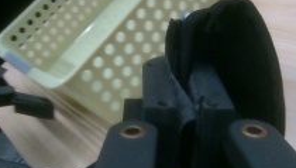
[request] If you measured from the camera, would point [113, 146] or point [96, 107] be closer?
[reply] For point [113, 146] versus point [96, 107], closer to the camera is point [113, 146].
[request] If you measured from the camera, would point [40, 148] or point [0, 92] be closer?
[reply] For point [40, 148] versus point [0, 92], closer to the camera is point [0, 92].
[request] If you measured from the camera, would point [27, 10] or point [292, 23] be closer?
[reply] For point [27, 10] versus point [292, 23], closer to the camera is point [292, 23].
